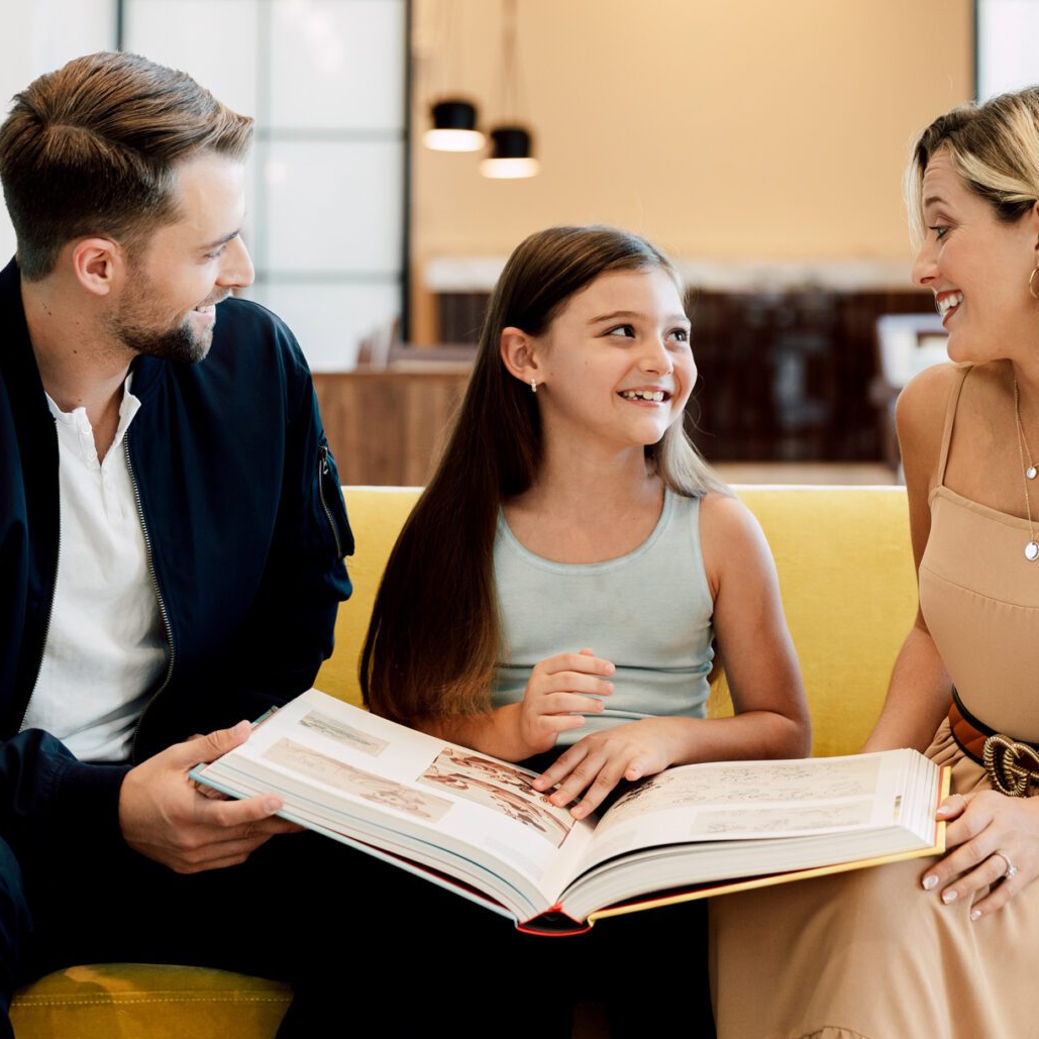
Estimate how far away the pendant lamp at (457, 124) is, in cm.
756.6
